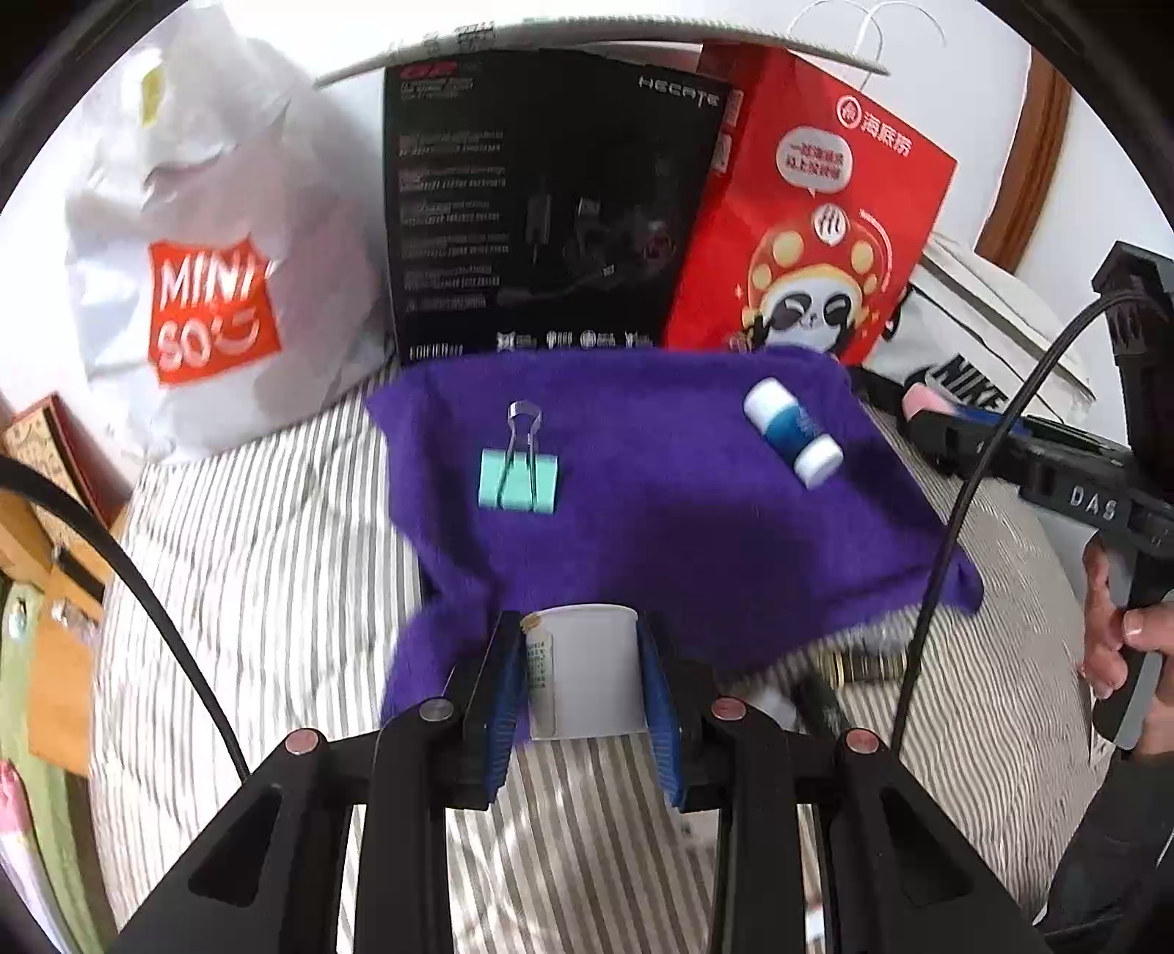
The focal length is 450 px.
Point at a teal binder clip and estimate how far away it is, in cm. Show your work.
Location: (511, 485)
Endpoints: (482, 452), (557, 459)
Span in pixels = √((557 - 482)² + (459 - 452)²) = 75 px
Actual span ≈ 4.0 cm
Distance from the camera = focal length × actual span / span in pixels = 450 × 4.0 / 75 = 24.0 cm
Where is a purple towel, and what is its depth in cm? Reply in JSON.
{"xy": [679, 514], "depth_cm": 25.7}
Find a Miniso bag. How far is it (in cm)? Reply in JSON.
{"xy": [226, 289], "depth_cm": 14.8}
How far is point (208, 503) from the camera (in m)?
0.22
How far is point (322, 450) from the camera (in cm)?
25.9
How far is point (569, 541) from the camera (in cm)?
23.7
